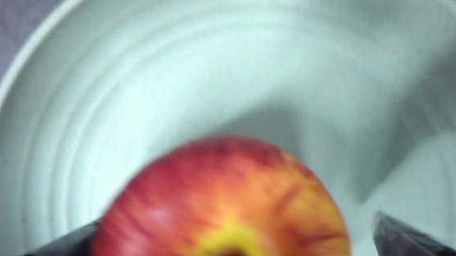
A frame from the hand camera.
<question>What translation of the gripper, in its own frame, lands the fingertips on the plate located at (343, 60), in centimeters? Answer in JSON. Count right and up and forward as positive.</question>
<answer>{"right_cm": 3.4, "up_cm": 5.5, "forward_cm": 2.0}</answer>
<question>Estimate how far the apple located at (225, 232) sits to the left or right of the gripper tips. (in centimeters) Answer in JSON. Count right as positive.</question>
<answer>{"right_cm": -0.5}</answer>
